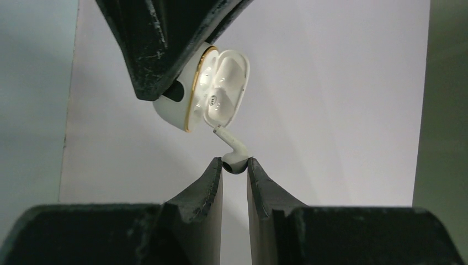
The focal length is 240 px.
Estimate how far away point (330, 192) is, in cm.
64.0
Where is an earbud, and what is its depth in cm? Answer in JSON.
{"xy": [234, 159], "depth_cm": 13.7}
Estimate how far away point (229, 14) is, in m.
0.13
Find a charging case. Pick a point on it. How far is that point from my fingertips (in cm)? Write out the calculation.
Where the fingertips would meet: pixel (235, 160), depth ≈ 14.9 cm
Charging case: pixel (203, 96), depth ≈ 13.8 cm
Forward = object depth - fingertip depth = 13.8 - 14.9 = -1.1 cm
Right of the fingertips ≈ -1.8 cm
Down from the fingertips ≈ -3.9 cm
Straight-line distance = √(forward² + right² + down²) = √((-1.1)² + (-1.8)² + (-3.9)²) = 4.4 cm
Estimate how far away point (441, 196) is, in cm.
105.0
